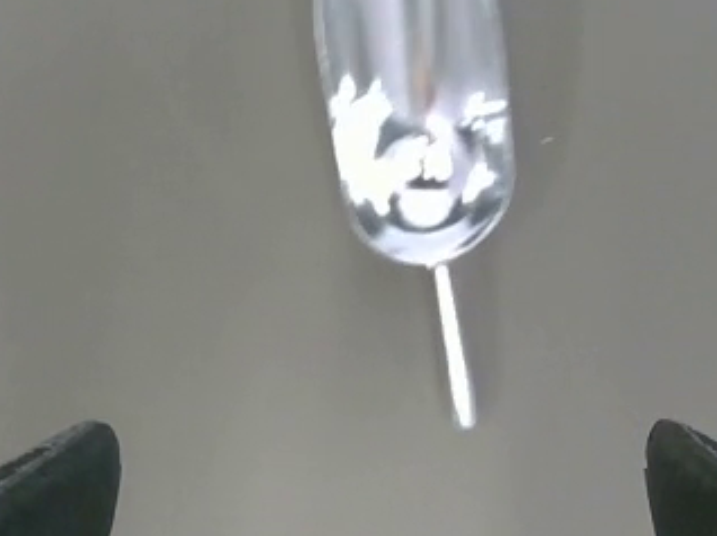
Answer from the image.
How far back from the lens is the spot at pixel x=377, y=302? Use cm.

33 cm

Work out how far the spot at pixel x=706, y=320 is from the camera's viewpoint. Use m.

0.34 m

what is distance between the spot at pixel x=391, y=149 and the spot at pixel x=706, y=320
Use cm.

14 cm

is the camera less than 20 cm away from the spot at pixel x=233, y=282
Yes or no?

no

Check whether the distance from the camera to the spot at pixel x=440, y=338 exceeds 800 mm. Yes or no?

no

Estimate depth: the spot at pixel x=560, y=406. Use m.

0.34 m

